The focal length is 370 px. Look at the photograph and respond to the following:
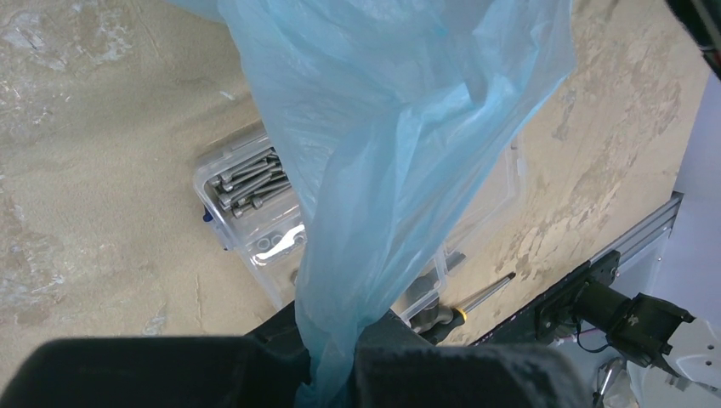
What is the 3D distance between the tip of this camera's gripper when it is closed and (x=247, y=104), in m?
0.130

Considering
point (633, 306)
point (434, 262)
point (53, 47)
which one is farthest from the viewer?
point (633, 306)

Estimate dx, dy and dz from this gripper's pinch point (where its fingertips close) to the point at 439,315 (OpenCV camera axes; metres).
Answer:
(0.084, 0.089, 0.232)

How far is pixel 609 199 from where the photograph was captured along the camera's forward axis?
52.9 cm

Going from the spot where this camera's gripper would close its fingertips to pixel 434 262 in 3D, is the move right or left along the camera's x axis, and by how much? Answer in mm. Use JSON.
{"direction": "right", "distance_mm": 68}

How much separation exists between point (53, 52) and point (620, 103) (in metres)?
0.539

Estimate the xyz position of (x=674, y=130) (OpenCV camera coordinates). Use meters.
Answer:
(0.478, -0.119, 0.560)

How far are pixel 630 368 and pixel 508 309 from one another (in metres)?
0.605

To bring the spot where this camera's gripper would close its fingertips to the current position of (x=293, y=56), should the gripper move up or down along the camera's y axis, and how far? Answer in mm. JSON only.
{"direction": "up", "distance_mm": 86}

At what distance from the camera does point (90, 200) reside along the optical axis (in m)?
0.197

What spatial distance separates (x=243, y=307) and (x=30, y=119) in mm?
169

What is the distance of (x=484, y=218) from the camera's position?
38.8 cm

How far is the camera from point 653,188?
1.970ft

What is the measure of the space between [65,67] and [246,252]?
0.139 m

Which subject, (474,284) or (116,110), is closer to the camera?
(116,110)

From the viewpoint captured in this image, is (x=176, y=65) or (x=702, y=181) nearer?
(x=176, y=65)

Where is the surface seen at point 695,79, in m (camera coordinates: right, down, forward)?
(0.483, -0.187, 0.529)

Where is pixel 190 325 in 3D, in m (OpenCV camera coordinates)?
(-0.124, 0.084, 0.257)

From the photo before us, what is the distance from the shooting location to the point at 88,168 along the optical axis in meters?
0.191

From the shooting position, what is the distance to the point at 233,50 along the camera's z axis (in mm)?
206

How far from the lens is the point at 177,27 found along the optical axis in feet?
0.619

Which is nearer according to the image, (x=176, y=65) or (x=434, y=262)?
(x=176, y=65)

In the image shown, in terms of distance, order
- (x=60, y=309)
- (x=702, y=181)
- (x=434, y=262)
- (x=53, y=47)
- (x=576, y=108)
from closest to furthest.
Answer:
(x=53, y=47) < (x=60, y=309) < (x=434, y=262) < (x=576, y=108) < (x=702, y=181)

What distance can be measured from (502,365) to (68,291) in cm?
25.6

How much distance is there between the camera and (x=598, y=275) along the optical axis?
0.580 m

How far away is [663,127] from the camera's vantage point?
533 mm

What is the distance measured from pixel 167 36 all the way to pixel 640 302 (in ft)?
2.073
